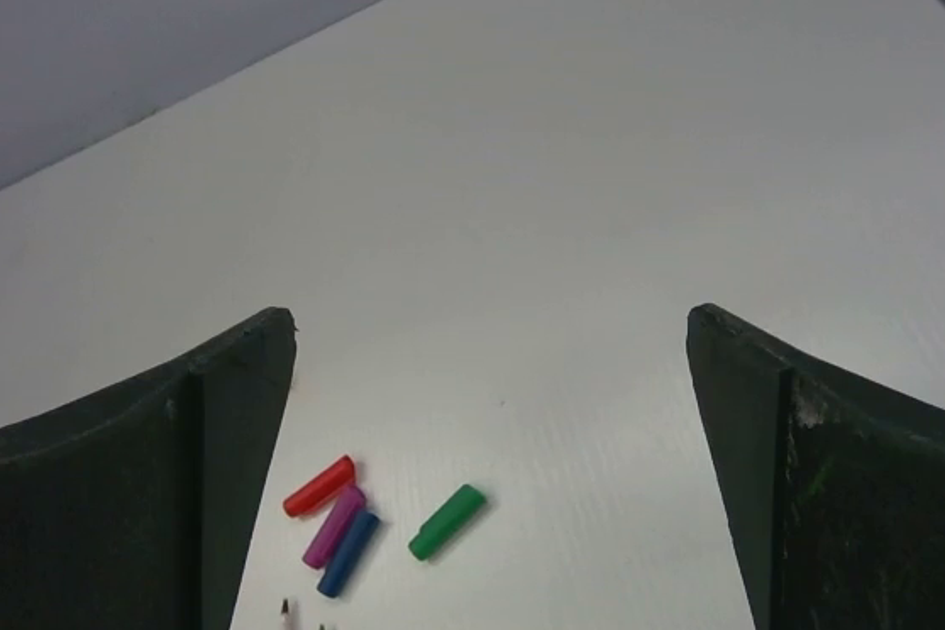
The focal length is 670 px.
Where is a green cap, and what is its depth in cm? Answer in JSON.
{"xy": [458, 510], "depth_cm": 30.8}
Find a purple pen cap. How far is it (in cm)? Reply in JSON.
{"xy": [349, 502], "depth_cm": 33.2}
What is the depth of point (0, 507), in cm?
6.2
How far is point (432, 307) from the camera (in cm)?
38.8
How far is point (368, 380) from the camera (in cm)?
37.8
